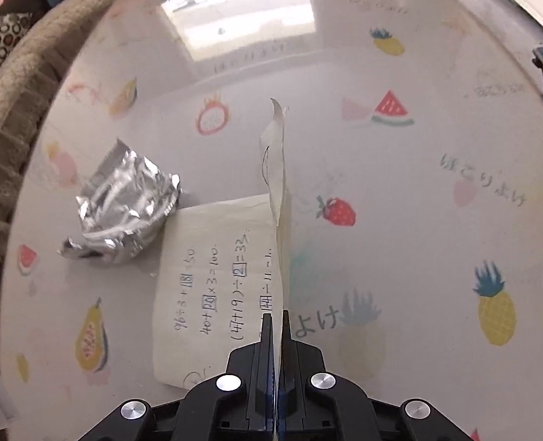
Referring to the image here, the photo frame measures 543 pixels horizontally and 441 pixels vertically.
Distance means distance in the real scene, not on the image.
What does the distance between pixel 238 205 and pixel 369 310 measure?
10.9 cm

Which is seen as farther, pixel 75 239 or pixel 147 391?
pixel 75 239

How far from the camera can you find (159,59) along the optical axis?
0.35 meters

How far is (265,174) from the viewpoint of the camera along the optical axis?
0.23 meters

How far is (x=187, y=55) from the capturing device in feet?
1.10

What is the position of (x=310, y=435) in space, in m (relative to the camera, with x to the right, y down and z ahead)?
(0.010, 0.053, 0.062)

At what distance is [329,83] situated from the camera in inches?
10.45

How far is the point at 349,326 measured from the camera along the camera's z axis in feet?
0.59

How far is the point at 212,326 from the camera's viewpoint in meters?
0.17

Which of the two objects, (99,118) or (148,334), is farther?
(99,118)

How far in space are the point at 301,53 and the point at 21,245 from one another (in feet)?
1.31

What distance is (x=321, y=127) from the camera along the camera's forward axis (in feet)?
0.81

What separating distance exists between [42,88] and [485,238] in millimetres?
1356

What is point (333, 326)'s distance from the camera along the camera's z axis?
183 mm

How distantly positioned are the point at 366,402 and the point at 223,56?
0.36 m

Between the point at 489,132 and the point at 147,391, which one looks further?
the point at 489,132

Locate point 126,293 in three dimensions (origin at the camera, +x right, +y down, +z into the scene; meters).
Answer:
(-0.119, 0.057, 0.223)

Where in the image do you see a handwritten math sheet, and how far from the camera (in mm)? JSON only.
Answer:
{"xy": [216, 285], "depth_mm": 182}
